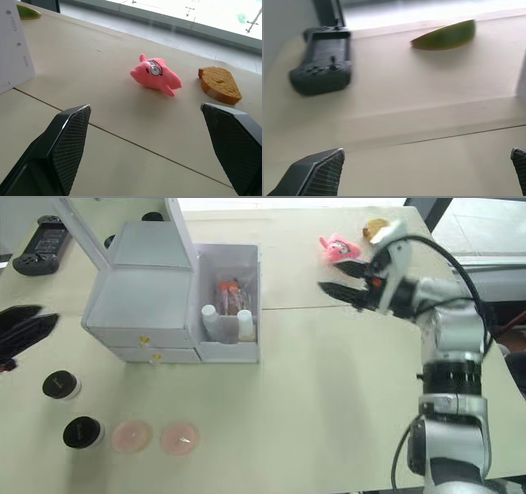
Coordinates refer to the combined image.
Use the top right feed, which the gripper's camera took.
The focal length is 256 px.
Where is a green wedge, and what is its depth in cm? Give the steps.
Pixel: (444, 34)
Endpoints: (414, 48), (475, 29)
Size in the image = √((475 − 414)² + (48 − 29)²) = 64 px
Physical size ≈ 12.2 cm
Distance from the camera = focal length × physical size / size in the image = 256 × 12.2 / 64 = 48.8 cm
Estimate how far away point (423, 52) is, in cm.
47.7
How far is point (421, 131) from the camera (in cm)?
32.1
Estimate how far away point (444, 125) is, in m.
0.325
